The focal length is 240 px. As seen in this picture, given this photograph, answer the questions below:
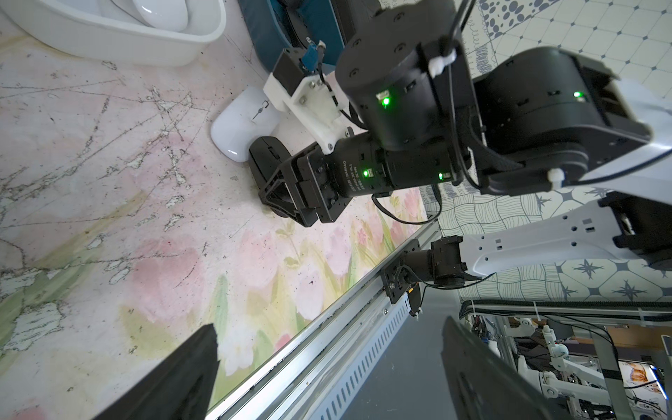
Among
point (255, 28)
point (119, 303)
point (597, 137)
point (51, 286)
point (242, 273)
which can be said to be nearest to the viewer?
point (597, 137)

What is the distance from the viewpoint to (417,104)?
136 millimetres

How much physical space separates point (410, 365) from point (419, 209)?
0.372 metres

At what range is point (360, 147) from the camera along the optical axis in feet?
0.690

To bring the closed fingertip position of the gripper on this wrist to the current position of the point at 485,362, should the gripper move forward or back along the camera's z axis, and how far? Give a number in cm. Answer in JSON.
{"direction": "back", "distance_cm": 2.4}

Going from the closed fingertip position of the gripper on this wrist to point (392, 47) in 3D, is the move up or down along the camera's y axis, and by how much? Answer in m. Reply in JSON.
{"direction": "up", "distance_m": 0.132}

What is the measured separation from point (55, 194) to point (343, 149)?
229 millimetres

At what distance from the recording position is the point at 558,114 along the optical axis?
13.3 cm

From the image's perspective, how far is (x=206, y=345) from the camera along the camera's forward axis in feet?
0.285

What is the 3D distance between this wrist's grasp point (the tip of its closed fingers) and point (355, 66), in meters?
0.137

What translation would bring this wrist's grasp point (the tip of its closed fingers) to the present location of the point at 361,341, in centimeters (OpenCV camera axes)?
(5.0, 16.1, 29.4)

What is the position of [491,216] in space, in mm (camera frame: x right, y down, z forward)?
(470, 33, 689)

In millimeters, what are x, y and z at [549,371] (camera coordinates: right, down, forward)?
(972, 695, 1045)

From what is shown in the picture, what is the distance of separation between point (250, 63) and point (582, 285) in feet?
2.889

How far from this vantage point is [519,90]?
14.9 cm

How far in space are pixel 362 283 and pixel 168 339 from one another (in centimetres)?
29.9

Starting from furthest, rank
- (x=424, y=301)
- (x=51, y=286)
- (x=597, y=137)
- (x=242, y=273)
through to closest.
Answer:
(x=424, y=301) > (x=242, y=273) > (x=51, y=286) > (x=597, y=137)

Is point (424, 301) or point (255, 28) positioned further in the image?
point (424, 301)

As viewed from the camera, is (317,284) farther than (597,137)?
Yes

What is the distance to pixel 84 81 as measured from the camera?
20.4cm

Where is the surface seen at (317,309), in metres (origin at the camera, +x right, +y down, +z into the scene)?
(-0.019, 0.143, 0.341)

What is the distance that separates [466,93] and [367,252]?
0.358 metres

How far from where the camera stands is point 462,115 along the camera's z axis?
14.4cm

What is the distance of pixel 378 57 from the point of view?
0.437 feet

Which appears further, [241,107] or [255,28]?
[255,28]

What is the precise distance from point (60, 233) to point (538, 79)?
34.4 cm

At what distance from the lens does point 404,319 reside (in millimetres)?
502
